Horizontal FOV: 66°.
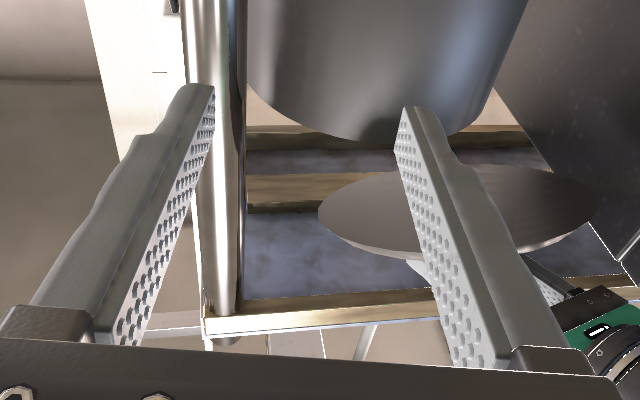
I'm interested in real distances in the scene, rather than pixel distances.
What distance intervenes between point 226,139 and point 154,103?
115.6 centimetres

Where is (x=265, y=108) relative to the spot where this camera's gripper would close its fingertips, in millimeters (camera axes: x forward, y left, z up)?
(2121, 247, 394)

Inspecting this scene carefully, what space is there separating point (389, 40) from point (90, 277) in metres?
0.238

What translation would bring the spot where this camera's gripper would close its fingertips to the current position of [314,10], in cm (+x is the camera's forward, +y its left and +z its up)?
(11.8, -0.1, 8.1)

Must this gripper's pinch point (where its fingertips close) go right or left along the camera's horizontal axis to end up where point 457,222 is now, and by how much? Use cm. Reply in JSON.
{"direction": "right", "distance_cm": 3.5}

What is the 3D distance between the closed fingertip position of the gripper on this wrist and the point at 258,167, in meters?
0.514

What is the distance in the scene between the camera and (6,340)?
0.061 metres

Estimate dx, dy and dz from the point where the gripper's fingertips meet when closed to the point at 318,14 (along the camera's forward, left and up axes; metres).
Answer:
(0.118, -0.003, 0.079)

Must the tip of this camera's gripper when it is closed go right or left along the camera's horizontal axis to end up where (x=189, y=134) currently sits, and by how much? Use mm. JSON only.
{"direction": "left", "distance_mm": 30}

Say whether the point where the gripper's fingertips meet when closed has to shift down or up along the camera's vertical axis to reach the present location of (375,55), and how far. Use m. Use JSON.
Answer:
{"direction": "up", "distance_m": 0.057}

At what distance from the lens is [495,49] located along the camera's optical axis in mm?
316

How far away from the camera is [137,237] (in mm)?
95

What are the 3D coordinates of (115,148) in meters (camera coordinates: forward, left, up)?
(1.979, 0.815, 0.205)

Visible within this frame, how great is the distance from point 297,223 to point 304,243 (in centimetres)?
3.2

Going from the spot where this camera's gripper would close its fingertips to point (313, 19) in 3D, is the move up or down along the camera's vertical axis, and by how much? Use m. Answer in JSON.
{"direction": "up", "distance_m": 0.077}

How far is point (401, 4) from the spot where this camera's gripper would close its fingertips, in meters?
0.137

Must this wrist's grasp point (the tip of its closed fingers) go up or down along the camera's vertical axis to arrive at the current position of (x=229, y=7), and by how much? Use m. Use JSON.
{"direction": "up", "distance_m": 0.075}

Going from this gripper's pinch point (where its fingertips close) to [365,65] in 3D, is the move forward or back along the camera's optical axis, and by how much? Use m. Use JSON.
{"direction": "forward", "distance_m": 0.129}

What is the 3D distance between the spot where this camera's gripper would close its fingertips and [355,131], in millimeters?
167

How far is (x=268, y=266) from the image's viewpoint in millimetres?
559
